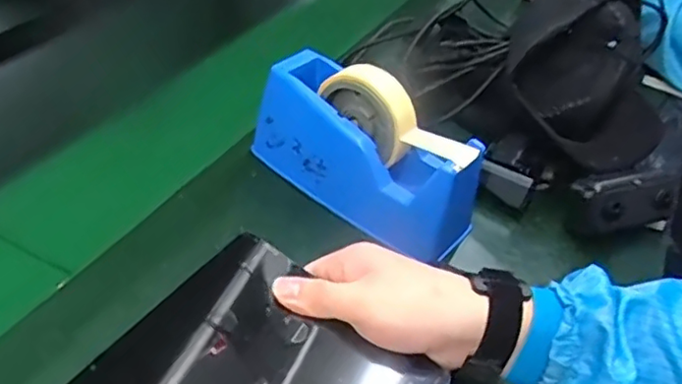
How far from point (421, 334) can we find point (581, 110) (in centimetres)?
33.0

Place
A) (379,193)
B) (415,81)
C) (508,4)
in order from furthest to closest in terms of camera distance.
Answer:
(508,4) > (415,81) > (379,193)

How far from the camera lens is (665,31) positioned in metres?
0.760

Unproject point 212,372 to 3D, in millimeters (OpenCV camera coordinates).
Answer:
(-202, 284, 979)

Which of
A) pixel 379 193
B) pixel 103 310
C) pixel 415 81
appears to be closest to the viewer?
pixel 103 310

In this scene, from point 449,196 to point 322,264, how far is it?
0.124m

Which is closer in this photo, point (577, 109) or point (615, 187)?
point (615, 187)

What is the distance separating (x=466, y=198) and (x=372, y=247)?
12.2 cm

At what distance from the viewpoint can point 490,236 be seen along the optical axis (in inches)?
21.56

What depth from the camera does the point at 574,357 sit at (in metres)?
0.356

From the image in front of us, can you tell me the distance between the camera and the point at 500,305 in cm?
36.5

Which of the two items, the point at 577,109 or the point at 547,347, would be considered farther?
the point at 577,109

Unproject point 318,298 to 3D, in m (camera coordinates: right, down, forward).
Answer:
(-0.013, 0.064, 0.373)

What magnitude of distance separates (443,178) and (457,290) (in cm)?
11.8

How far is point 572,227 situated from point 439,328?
238 mm

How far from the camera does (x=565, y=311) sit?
358 millimetres

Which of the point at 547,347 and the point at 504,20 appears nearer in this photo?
the point at 547,347

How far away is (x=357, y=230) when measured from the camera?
528 millimetres

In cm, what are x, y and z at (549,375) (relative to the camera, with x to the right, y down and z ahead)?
(12.1, 10.6, 36.1)

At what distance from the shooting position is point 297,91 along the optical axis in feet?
1.700

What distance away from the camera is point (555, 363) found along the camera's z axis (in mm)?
357

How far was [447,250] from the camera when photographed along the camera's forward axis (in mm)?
493

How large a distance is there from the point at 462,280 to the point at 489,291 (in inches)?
0.69
